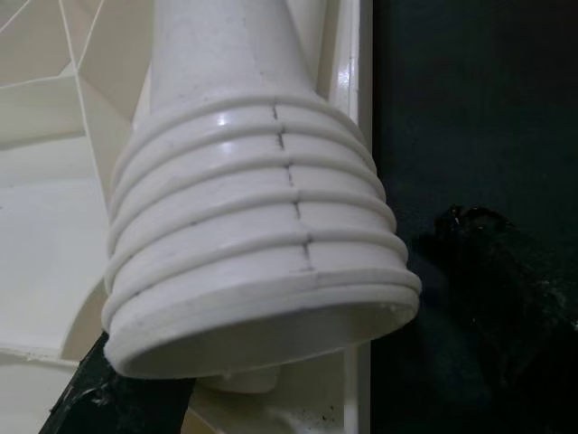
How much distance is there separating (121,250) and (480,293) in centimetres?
6.9

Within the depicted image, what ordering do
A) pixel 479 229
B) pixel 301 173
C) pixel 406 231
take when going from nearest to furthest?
pixel 301 173 < pixel 479 229 < pixel 406 231

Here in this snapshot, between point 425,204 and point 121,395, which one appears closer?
point 121,395

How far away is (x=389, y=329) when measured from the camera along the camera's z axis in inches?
2.41

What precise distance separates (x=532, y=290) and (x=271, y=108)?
0.180 feet

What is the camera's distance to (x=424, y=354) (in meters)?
0.10

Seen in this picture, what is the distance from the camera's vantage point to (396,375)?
0.10 metres

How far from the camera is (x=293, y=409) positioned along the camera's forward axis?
0.10m

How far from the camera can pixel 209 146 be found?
0.06 metres

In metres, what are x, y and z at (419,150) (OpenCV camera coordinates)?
(0.048, -0.023, 0.135)

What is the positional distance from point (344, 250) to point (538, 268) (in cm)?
4.1

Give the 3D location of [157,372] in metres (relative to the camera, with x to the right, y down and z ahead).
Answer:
(-0.020, 0.024, 0.055)

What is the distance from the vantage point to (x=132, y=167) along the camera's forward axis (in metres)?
0.06

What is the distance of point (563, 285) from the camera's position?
0.203 ft

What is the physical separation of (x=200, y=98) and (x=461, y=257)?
0.217 ft

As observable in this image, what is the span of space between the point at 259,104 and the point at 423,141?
0.325ft

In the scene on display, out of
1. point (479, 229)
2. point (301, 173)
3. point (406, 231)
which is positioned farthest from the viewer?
point (406, 231)

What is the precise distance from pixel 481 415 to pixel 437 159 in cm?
8.2

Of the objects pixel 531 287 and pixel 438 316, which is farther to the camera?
pixel 438 316

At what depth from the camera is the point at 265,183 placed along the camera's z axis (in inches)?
2.13

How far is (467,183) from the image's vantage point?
12.9cm

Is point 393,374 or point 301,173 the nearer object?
point 301,173

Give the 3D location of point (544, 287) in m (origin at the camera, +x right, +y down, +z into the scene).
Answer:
(0.044, 0.013, 0.063)
